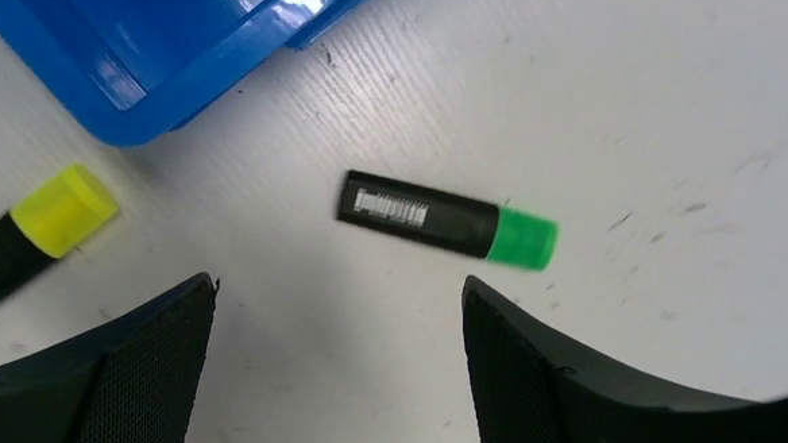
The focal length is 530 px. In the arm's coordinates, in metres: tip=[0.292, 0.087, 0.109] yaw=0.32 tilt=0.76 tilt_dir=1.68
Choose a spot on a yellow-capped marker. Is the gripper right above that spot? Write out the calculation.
Yellow-capped marker: pixel (20, 247)
Spot straight below the gripper: (303, 233)
Error right in the picture ≈ -0.115 m
Error up in the picture ≈ -0.001 m
Picture right, in the arm's axes = (cos(yaw), sin(yaw)) = (cos(0.32), sin(0.32)) = (0.949, 0.315)
Picture up, in the arm's axes = (-sin(yaw), cos(yaw)) = (-0.315, 0.949)
Move = error right × picture right + error up × picture up = -0.115 × (0.949, 0.315) + (-0.001) × (-0.315, 0.949) = (-0.109, -0.037) m
Goal = tip + move = (0.292, 0.087) + (-0.109, -0.037) = (0.183, 0.050) m
Length of the move = √((-0.109)² + (-0.037)²) = 0.115 m
Lined up (within 0.02 m)? 0.115 ≥ 0.02, so no
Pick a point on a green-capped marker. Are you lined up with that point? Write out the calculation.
Green-capped marker: pixel (445, 218)
Spot straight below the gripper: (303, 233)
Error right in the picture ≈ 0.063 m
Error up in the picture ≈ 0.009 m
Picture right, in the arm's axes = (cos(yaw), sin(yaw)) = (cos(0.32), sin(0.32)) = (0.949, 0.315)
Picture up, in the arm's axes = (-sin(yaw), cos(yaw)) = (-0.315, 0.949)
Move = error right × picture right + error up × picture up = 0.063 × (0.949, 0.315) + 0.009 × (-0.315, 0.949) = (0.057, 0.028) m
Goal = tip + move = (0.292, 0.087) + (0.057, 0.028) = (0.349, 0.115) m
Length of the move = √(0.057² + 0.028²) = 0.064 m
Lined up (within 0.02 m)? 0.064 ≥ 0.02, so no
